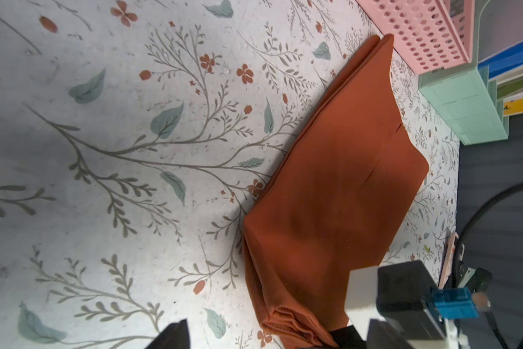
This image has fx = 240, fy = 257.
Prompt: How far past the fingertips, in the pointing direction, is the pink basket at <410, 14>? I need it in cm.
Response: 33.7

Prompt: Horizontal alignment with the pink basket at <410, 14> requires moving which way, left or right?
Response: right

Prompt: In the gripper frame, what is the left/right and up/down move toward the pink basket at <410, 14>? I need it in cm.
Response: 18.7 to the right, 15.6 up

